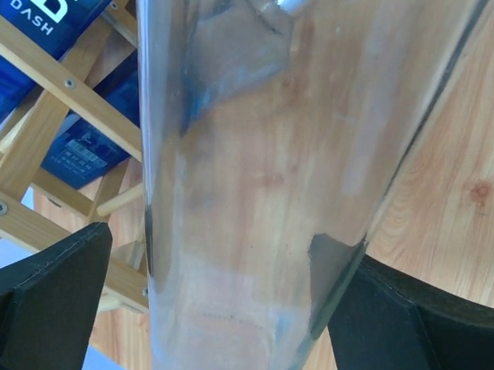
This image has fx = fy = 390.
> Does reaching the blue-labelled bottle near (83,156) with the camera take a longer move than reaching the blue bottle near (51,0)?
a. no
b. yes
b.
> Which way should the wrist camera pan, right or left, to push the blue bottle near (51,0) out of the image soonest?
a. left
b. right
b.
> Is a small rightward camera yaw a good way to centre the blue-labelled bottle near (83,156)?
a. no
b. yes
a.
